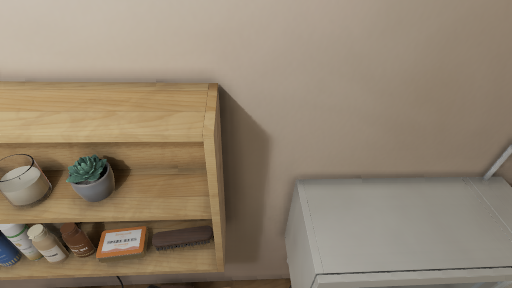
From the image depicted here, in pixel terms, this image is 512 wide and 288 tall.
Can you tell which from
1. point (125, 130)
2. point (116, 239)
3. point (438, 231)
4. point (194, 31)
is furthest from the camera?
point (116, 239)

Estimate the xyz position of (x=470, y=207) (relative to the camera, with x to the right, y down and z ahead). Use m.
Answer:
(0.559, 0.166, 0.740)

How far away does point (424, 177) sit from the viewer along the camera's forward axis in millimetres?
813

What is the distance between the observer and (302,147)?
70.8cm

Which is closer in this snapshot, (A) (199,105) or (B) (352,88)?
(A) (199,105)

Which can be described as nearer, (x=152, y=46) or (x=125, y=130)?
(x=125, y=130)

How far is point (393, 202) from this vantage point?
0.74 m

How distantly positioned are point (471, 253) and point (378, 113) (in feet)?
1.25

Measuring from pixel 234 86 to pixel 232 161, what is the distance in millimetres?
219

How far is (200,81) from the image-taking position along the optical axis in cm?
57.0

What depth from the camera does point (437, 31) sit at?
0.53 metres

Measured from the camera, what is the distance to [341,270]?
602mm

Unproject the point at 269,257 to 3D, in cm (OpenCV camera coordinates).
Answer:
(5.2, 43.4, 108.5)

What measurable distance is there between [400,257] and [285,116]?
0.40 metres

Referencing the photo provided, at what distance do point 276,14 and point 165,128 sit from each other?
27.2 centimetres

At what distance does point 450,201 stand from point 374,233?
25.5 centimetres

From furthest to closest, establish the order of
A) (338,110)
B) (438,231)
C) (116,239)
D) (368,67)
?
(116,239)
(438,231)
(338,110)
(368,67)

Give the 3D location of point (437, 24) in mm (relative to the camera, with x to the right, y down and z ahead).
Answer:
(332, -219, 520)

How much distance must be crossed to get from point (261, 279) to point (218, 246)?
620mm

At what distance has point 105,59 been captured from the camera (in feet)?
1.74

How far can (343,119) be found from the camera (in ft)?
2.15

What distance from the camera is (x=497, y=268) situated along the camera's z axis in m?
0.62

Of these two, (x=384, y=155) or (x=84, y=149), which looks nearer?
(x=84, y=149)
